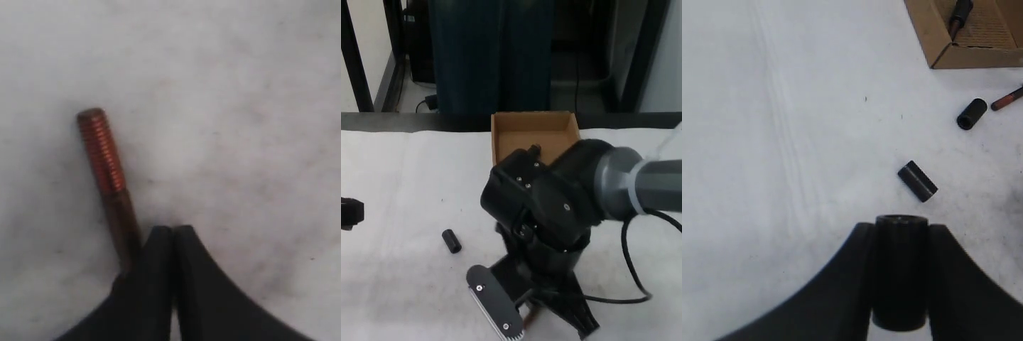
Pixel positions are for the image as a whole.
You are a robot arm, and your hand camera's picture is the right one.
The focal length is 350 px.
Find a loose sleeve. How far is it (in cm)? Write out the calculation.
Pixel: (919, 181)
Edges: (903, 166), (931, 196)
Span in the image = sqrt((931 - 903)**2 + (196 - 166)**2) = 41 px
True span ~ 3.4 cm
Distance = focal length * true span / span in the image = 350 * 3.4 / 41 = 29.0 cm
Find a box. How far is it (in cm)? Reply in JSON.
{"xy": [996, 54], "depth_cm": 38.2}
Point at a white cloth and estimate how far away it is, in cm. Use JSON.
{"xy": [775, 179], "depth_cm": 26.0}
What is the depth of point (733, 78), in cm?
27.9
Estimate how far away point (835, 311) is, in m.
0.067
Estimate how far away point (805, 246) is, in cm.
24.8
